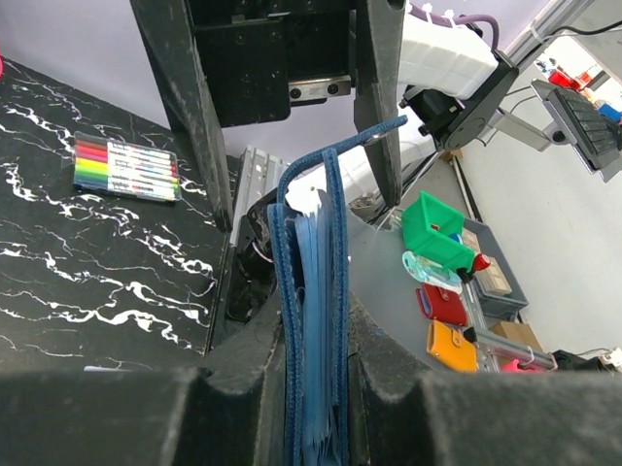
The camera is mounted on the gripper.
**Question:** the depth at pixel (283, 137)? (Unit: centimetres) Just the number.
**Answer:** 83

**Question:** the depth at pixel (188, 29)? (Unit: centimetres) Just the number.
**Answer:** 16

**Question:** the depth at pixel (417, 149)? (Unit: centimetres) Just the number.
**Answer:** 50

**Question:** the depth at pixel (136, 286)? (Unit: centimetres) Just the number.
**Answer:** 54

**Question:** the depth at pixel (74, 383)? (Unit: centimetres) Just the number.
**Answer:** 3

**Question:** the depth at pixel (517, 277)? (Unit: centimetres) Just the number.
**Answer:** 260

